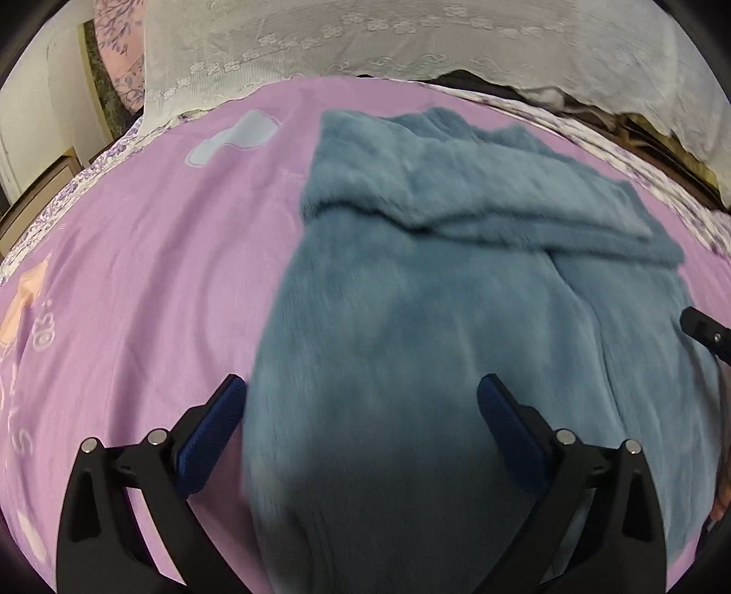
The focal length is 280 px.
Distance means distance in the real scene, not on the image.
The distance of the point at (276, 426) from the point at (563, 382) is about 118mm.
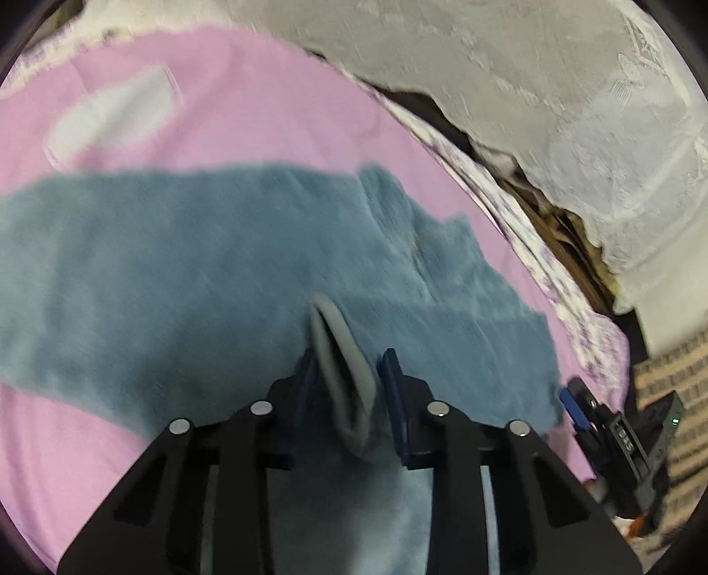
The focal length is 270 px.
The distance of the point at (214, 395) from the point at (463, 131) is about 587mm.
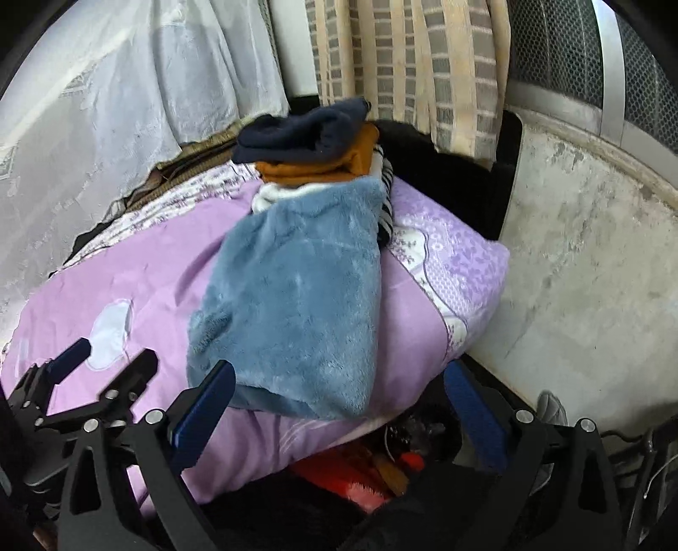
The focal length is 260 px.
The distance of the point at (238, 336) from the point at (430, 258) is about 236mm.
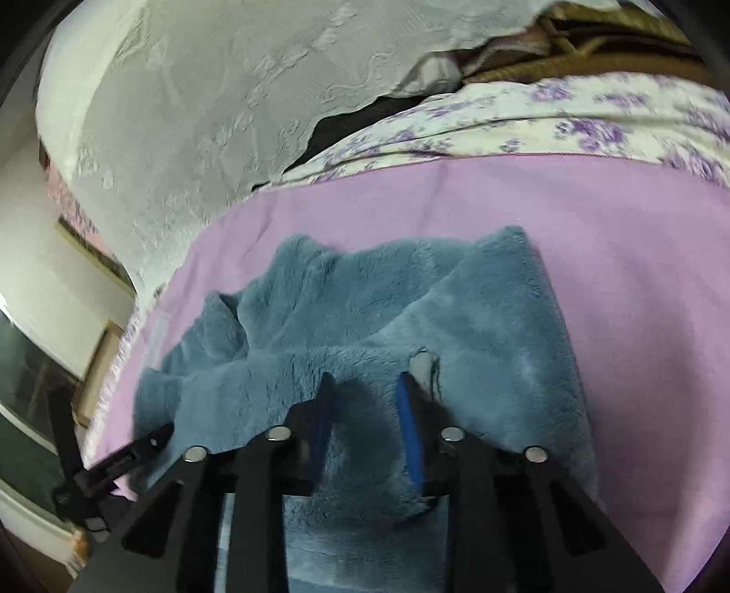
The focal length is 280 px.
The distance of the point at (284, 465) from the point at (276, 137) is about 552mm.
